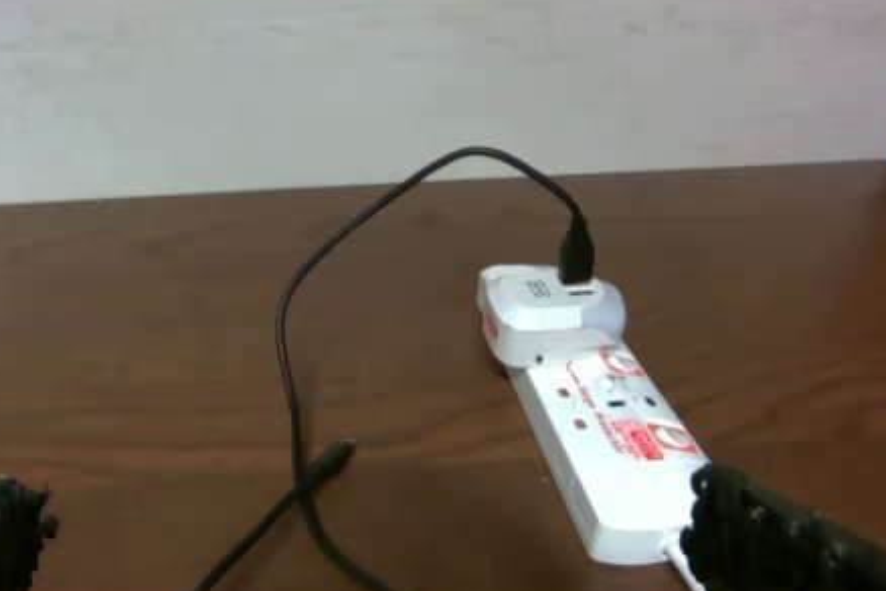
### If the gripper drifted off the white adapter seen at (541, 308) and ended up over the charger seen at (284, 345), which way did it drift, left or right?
left

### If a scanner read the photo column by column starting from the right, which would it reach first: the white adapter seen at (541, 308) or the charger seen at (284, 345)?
the white adapter

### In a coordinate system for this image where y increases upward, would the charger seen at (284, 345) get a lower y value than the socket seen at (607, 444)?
no

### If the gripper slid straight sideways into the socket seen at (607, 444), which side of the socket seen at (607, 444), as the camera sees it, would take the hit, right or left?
left

